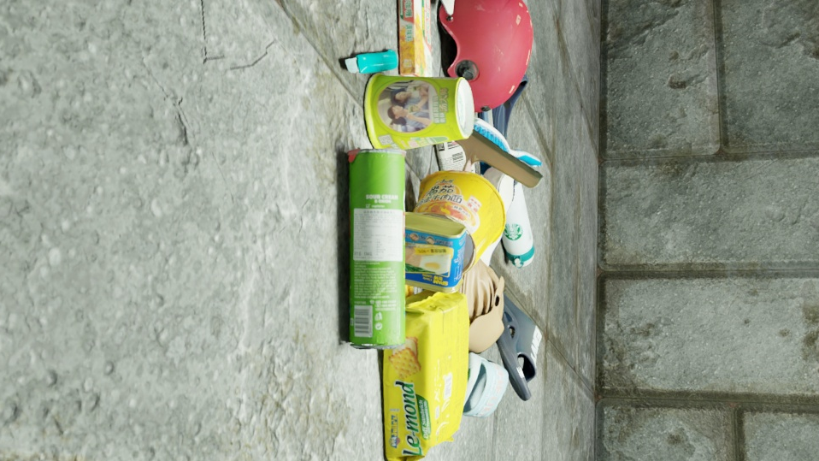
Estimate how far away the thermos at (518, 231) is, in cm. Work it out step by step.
Edge pixels: (514, 184), (528, 264)
True size across the line of sight ≈ 17.0 cm
Size in pixels = √((528 − 514)² + (264 − 184)²) = 81 px
Focal length ≈ 780 px
Distance from the camera = focal length × true size / size in pixels = 780 × 17.0 / 81 = 163.7 cm
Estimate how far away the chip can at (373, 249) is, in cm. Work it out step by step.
Edge pixels: (376, 149), (375, 348)
True size across the line of sight ≈ 24.0 cm
Size in pixels = √((376 − 375)² + (348 − 149)²) = 199 px
Distance from the camera = focal length × true size / size in pixels = 780 × 24.0 / 199 = 94.1 cm
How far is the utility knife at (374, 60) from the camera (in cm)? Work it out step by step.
Edge pixels: (344, 66), (398, 59)
True size across the line of sight ≈ 7.0 cm
Size in pixels = √((398 − 344)² + (66 − 59)²) = 54 px
Distance from the camera = focal length × true size / size in pixels = 780 × 7.0 / 54 = 101.1 cm
